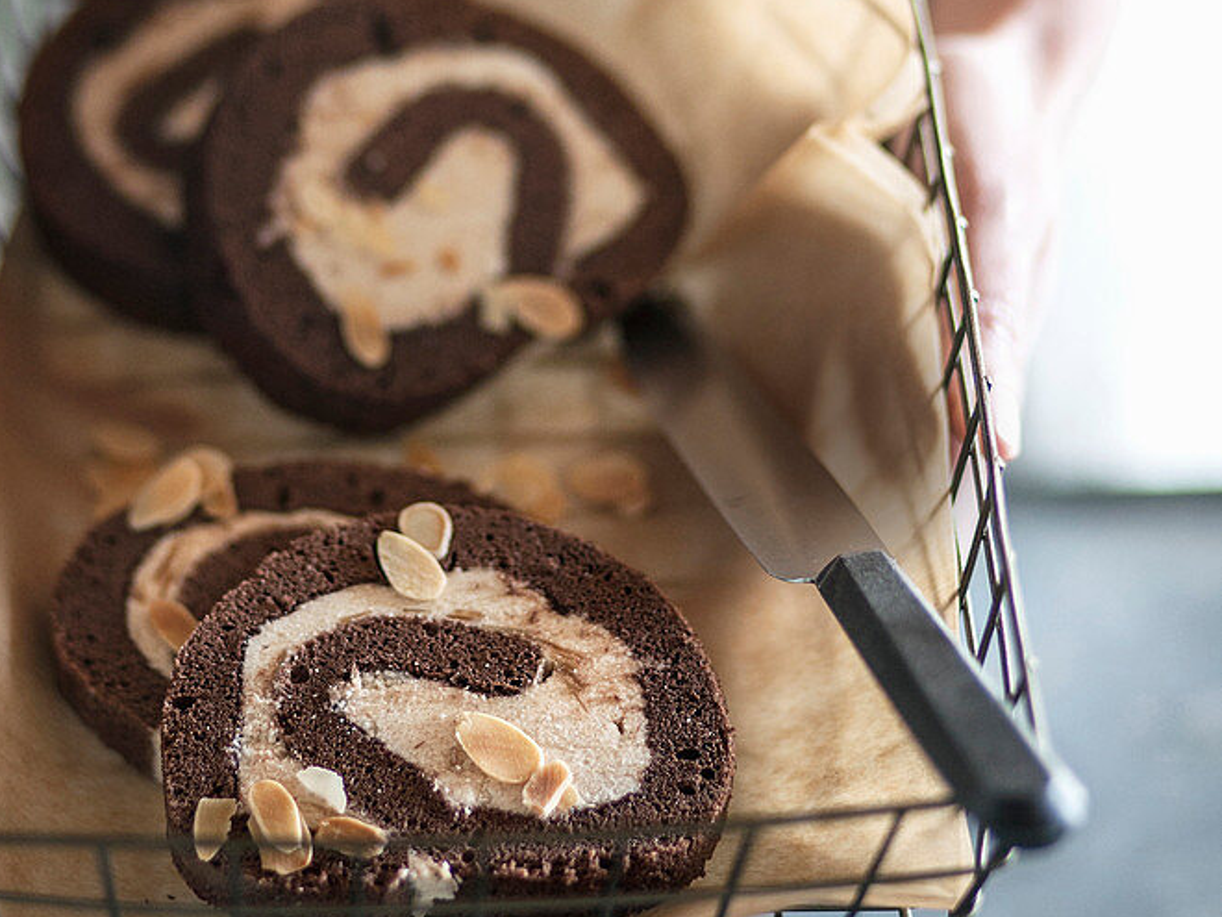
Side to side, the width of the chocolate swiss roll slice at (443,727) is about 9.4 cm.
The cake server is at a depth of 45.3 cm.
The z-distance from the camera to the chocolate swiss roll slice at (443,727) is 45.9 cm.
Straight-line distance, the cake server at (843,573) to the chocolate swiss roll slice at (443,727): 7.1 cm.
